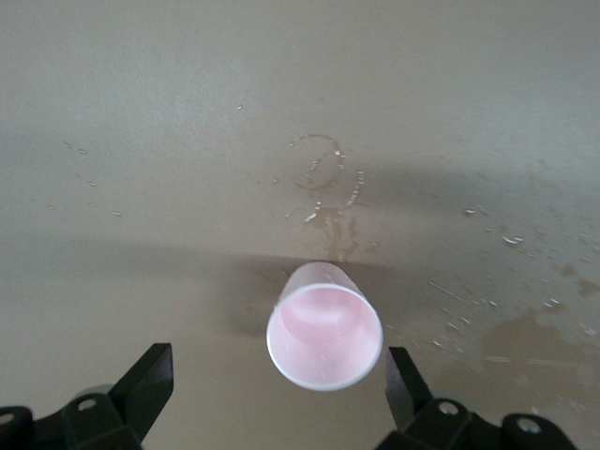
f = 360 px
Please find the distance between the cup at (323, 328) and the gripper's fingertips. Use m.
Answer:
0.16 m
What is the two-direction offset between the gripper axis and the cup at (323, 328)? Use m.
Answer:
right: 0.03 m, then down: 0.04 m
